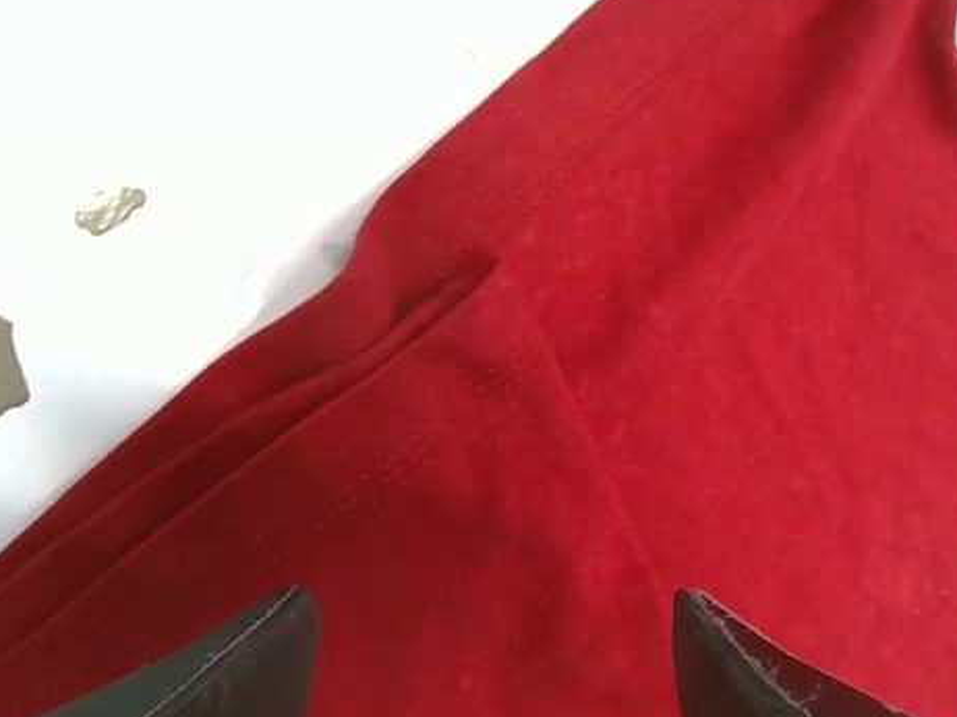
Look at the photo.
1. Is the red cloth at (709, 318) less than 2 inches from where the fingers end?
No.
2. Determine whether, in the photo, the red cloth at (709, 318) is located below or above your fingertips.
Above.
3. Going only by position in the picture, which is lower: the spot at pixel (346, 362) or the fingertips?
The fingertips.
